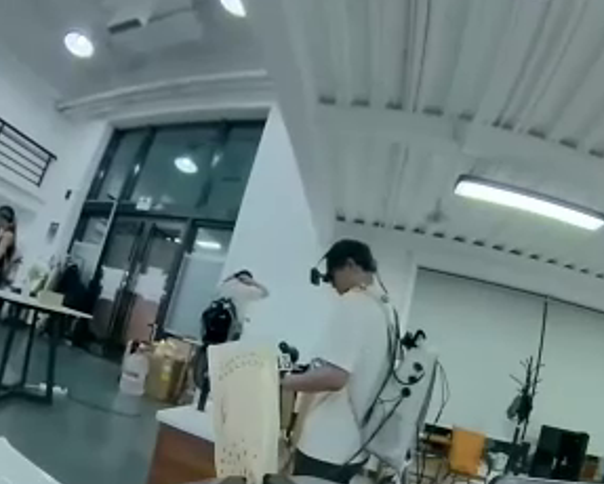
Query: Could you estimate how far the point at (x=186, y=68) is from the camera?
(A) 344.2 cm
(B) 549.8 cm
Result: (B)
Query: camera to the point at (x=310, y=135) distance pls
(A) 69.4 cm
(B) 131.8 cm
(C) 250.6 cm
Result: (C)
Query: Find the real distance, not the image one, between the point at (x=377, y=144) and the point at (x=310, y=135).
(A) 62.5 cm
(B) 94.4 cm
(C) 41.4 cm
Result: (A)
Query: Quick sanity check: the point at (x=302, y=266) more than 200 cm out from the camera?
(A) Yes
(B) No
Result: (A)
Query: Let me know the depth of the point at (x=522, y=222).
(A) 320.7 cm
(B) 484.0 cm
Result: (A)
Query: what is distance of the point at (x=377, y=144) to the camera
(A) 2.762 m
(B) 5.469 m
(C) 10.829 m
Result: (A)
